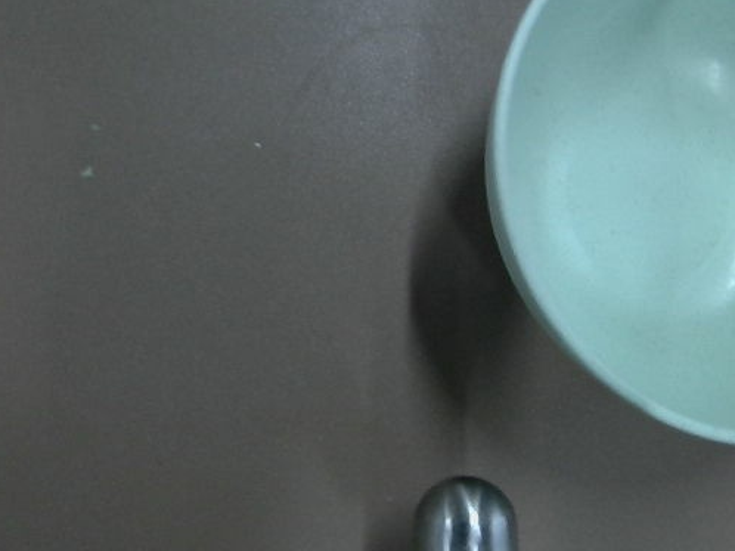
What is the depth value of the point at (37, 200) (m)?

Depth: 0.191 meters.

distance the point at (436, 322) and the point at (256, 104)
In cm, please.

Best guess: 8.3 centimeters.

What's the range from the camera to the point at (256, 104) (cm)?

Somewhere near 20.0 centimeters.

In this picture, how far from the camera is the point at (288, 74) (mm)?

The camera is 202 millimeters from the point at (288, 74).

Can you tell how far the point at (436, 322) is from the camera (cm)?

20.2 centimeters.

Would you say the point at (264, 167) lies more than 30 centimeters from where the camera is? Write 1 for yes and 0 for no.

0

